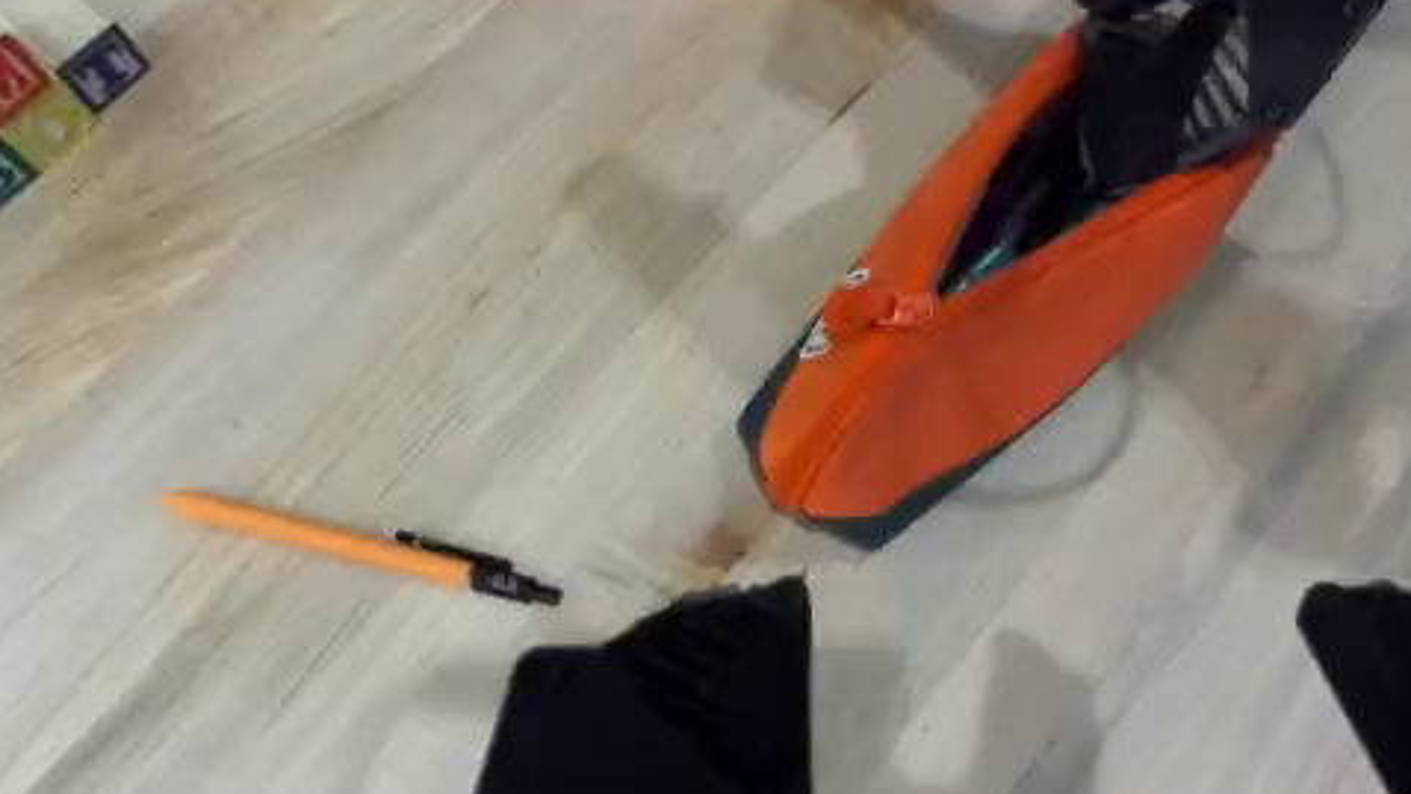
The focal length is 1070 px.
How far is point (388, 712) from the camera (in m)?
0.389
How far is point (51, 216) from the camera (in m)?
0.409
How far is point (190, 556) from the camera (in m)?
0.391
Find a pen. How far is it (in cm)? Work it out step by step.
Location: (405, 556)
Opposite edges: (164, 496), (560, 590)
Apparent size = sqrt((560 - 164)^2 + (590 - 496)^2) = 407 px
Real size ≈ 14.6 cm
Distance = focal length * real size / apparent size = 1070 * 14.6 / 407 = 38.4 cm
